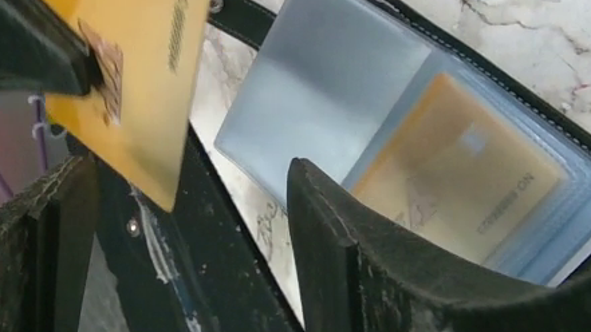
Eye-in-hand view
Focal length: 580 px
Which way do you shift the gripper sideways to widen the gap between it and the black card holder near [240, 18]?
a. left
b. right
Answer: a
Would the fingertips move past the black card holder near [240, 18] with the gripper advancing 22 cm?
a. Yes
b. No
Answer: a
